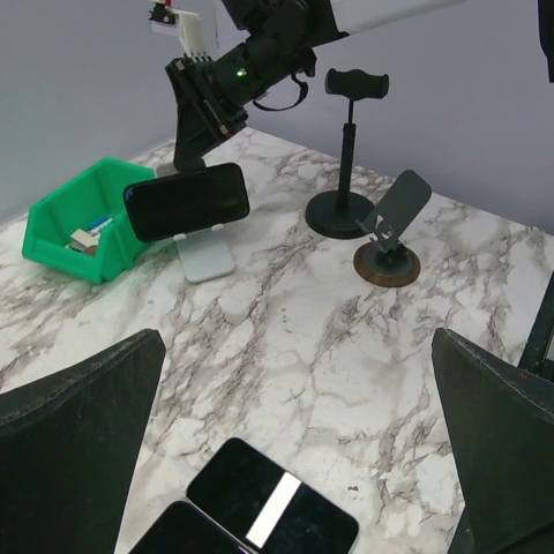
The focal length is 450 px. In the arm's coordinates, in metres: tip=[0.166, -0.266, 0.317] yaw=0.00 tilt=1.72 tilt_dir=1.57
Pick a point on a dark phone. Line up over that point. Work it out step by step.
Dark phone: at (181, 531)
Spot straight below the gripper: below the picture
Error right in the picture ≈ -0.094 m
Error up in the picture ≈ 0.043 m
Picture right, in the arm's axes = (cos(yaw), sin(yaw)) = (cos(0.00), sin(0.00)) = (1.000, 0.000)
Picture up, in the arm's axes = (-sin(yaw), cos(yaw)) = (0.000, 1.000)
Move = error right * picture right + error up * picture up = -0.094 * (1.000, 0.000) + 0.043 * (0.000, 1.000) = (-0.094, 0.043) m
Goal = tip + move = (0.166, -0.266) + (-0.094, 0.043) = (0.072, -0.223) m
Length of the move = sqrt((-0.094)^2 + 0.043^2) = 0.103 m
Already lined up (within 0.02 m)? 0.103 >= 0.02, so no
